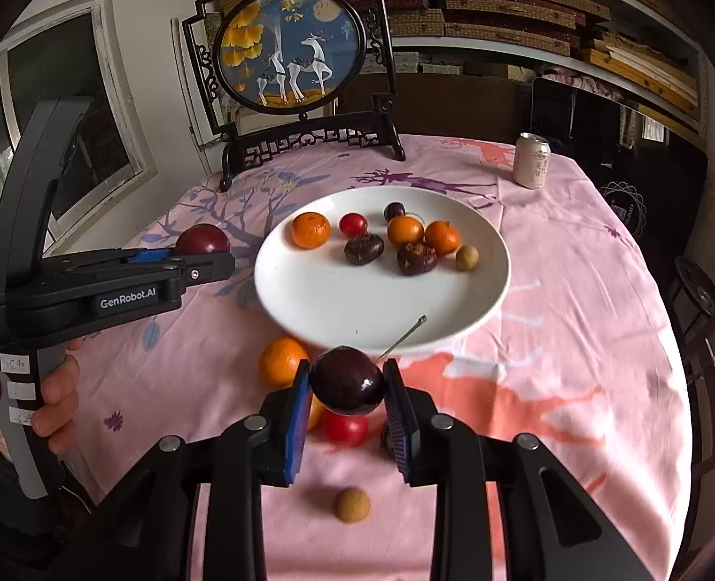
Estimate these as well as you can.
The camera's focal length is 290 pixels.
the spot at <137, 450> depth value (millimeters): 172
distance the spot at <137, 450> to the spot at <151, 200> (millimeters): 1354
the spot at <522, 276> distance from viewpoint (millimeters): 274
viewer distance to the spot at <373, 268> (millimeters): 300
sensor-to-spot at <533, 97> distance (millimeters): 750
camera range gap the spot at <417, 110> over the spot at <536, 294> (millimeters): 790
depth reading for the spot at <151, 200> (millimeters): 1097
